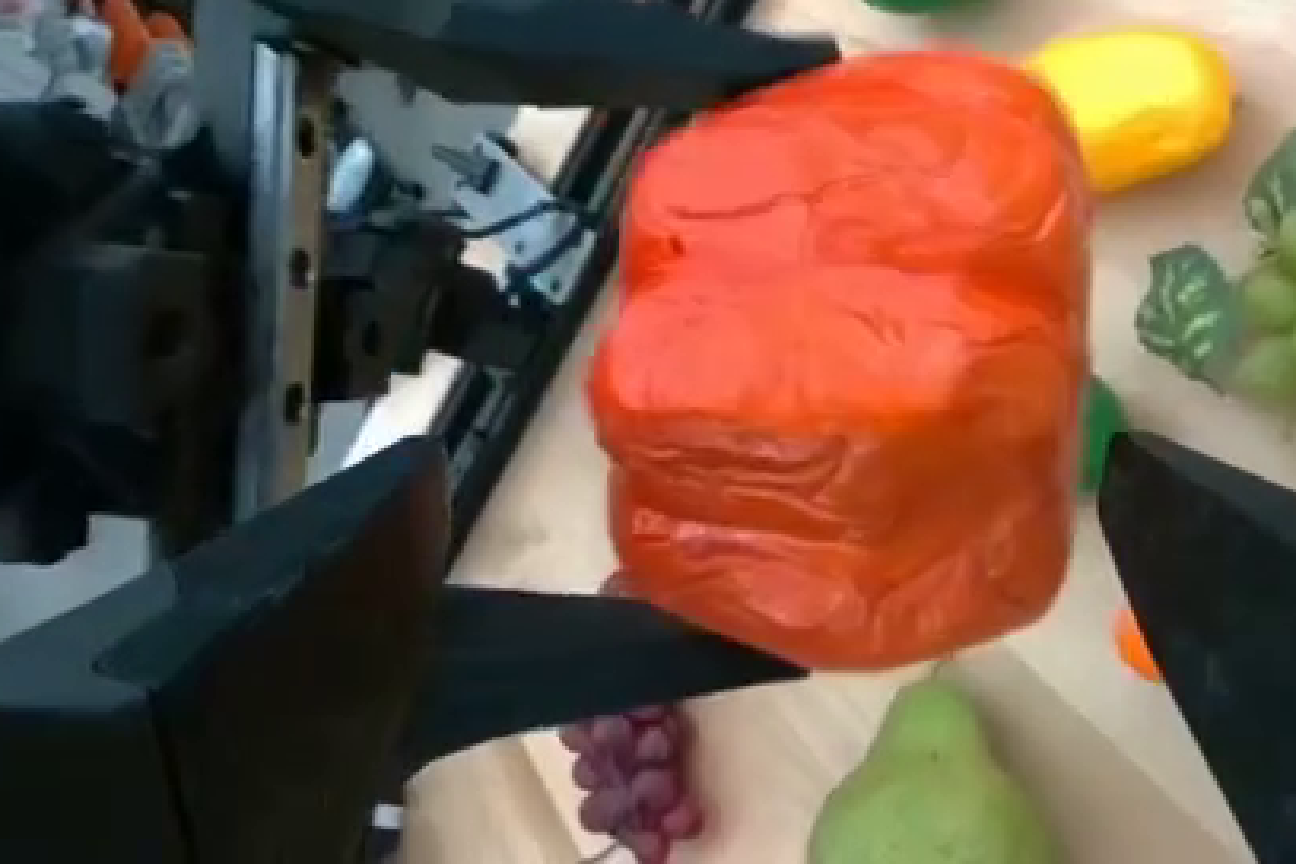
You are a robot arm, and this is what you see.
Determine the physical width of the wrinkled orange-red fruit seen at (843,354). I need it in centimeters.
About 5.1 centimeters.
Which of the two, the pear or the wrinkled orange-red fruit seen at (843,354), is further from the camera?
The pear, by depth.
